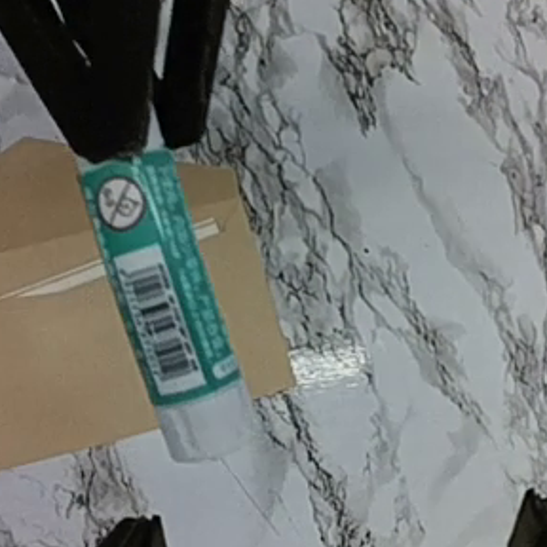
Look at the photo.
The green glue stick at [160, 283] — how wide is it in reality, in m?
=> 0.018 m
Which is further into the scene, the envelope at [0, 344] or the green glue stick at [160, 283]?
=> Farther: the envelope
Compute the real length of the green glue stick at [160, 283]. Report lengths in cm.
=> 6.0 cm, roughly.
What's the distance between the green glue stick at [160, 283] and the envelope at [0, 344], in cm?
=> Approximately 23.7 cm.
